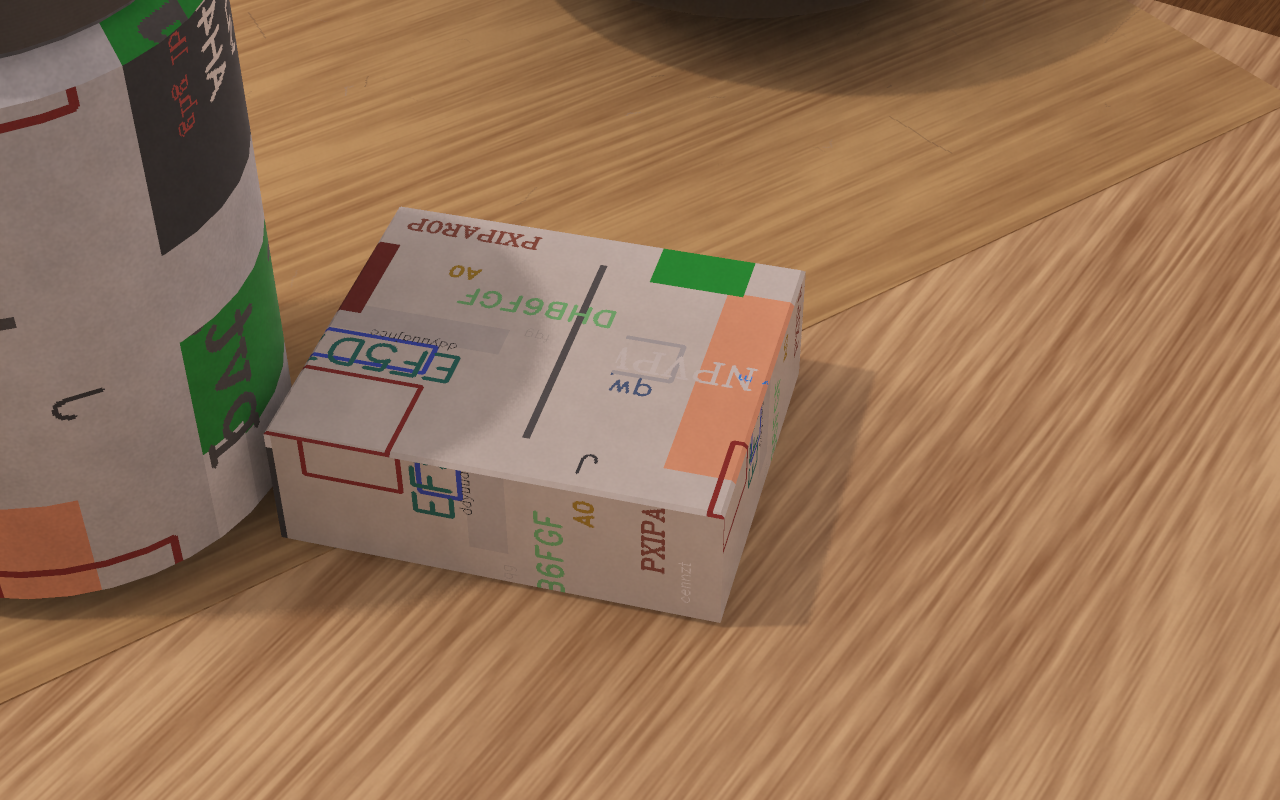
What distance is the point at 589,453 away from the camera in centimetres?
36.6

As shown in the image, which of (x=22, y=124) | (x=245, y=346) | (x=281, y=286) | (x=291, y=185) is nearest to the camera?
(x=22, y=124)

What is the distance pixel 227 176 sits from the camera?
34.7 cm

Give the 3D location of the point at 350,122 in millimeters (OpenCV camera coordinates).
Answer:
(-73, -70, 499)

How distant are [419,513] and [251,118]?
167mm

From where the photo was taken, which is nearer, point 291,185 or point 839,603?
point 839,603

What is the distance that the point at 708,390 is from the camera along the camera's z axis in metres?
0.379

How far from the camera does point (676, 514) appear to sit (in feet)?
1.168

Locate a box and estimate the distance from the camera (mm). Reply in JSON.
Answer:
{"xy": [543, 411], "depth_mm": 374}

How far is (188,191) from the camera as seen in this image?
33.5 centimetres

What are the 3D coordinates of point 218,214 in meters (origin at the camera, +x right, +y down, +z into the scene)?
(-0.074, -0.032, 0.346)

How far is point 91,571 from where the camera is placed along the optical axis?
36.8 cm

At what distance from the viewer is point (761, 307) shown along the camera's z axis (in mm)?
397

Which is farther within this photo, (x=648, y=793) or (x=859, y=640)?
(x=859, y=640)

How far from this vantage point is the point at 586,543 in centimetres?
36.7

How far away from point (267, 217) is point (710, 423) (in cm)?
14.9

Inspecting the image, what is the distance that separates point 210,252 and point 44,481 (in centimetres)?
5.1

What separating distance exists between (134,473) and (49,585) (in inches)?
1.18
